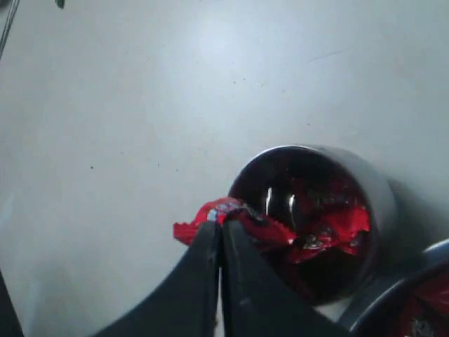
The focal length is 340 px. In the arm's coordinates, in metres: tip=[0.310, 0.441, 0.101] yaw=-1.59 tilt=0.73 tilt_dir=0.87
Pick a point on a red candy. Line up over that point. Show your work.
Red candy: pixel (211, 217)
Going straight down, the gripper lands at: (305, 223)
Gap right in the image ≈ -0.002 m
Gap up in the image ≈ 0.010 m
Image right, in the arm's axes = (cos(yaw), sin(yaw)) = (cos(-1.59), sin(-1.59)) = (-0.019, -1.000)
Image up, in the arm's axes = (-sin(yaw), cos(yaw)) = (1.000, -0.019)
Move = gap right × image right + gap up × image up = -0.002 × (-0.019, -1.000) + 0.010 × (1.000, -0.019) = (0.010, 0.002) m
Goal = tip + move = (0.310, 0.441) + (0.010, 0.002) = (0.320, 0.443) m
Length of the move = √(0.010² + 0.002²) = 0.010 m
Lined up already (within 0.02 m)? 0.010 < 0.02, so yes
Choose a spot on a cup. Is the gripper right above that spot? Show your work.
Cup: pixel (375, 184)
Going straight down, the gripper lands at: (305, 223)
Gap right in the image ≈ 0.039 m
Gap up in the image ≈ 0.022 m
Image right, in the arm's axes = (cos(yaw), sin(yaw)) = (cos(-1.59), sin(-1.59)) = (-0.019, -1.000)
Image up, in the arm's axes = (-sin(yaw), cos(yaw)) = (1.000, -0.019)
Move = gap right × image right + gap up × image up = 0.039 × (-0.019, -1.000) + 0.022 × (1.000, -0.019) = (0.021, -0.039) m
Goal = tip + move = (0.310, 0.441) + (0.021, -0.039) = (0.331, 0.402) m
Length of the move = √(0.021² + (-0.039)²) = 0.044 m
Lined up (within 0.02 m)? 0.044 ≥ 0.02, so no
